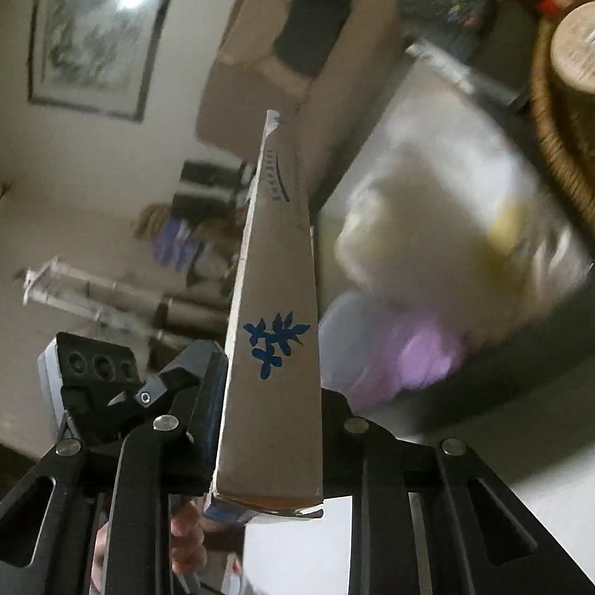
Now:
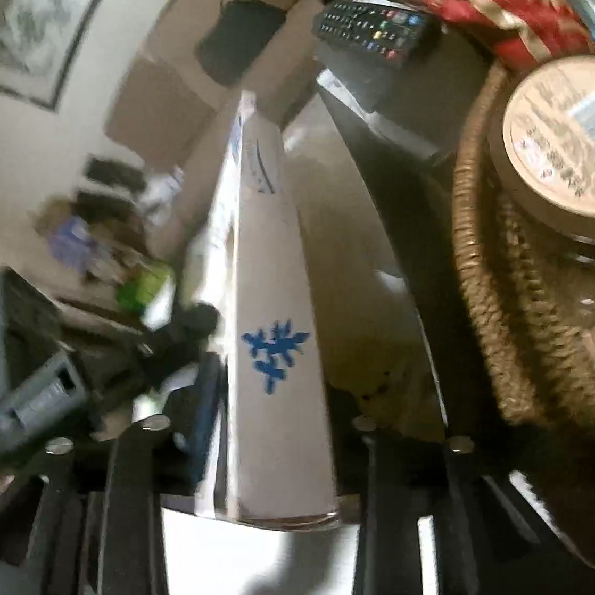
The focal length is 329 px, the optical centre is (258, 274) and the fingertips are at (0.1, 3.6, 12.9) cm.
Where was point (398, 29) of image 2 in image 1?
[469, 2]
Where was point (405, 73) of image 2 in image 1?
[480, 35]
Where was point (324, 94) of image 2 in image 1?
[420, 58]
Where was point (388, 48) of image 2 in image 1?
[465, 17]
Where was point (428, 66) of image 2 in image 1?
[495, 28]
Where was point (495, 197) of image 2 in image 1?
[562, 111]
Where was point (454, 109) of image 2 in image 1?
[522, 58]
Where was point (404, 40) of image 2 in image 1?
[475, 10]
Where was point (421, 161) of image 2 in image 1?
[507, 106]
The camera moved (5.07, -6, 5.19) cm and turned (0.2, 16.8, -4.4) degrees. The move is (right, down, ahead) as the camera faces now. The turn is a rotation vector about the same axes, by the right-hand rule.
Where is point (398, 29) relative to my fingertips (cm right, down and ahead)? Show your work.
Same point in image 1: (469, 2)
Lens distortion: too large to triangulate
Depth by eye ≈ 15.7 cm
Right of the camera ≈ 9.3 cm
Down from the camera ≈ -16.2 cm
From the fingertips = (right, down, depth) − fingertips = (9.3, -16.2, 15.7) − (0.1, 3.6, 12.9) = (9.2, -19.8, 2.8) cm
Between the fingers? no
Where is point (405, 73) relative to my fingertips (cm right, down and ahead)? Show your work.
Same point in image 1: (480, 35)
Lens distortion: too large to triangulate
Depth by eye ≈ 16.2 cm
Right of the camera ≈ 9.2 cm
Down from the camera ≈ -12.6 cm
From the fingertips = (right, down, depth) − fingertips = (9.2, -12.6, 16.2) − (0.1, 3.6, 12.9) = (9.1, -16.2, 3.3) cm
Between the fingers? no
